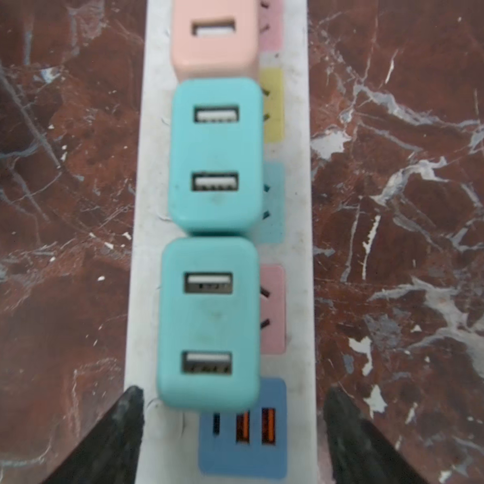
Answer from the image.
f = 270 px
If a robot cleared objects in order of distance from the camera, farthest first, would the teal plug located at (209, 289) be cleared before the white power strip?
no
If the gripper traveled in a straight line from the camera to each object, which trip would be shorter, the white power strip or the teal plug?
the teal plug
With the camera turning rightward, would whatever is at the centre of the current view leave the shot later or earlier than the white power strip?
later
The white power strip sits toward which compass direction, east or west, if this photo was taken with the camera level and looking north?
west
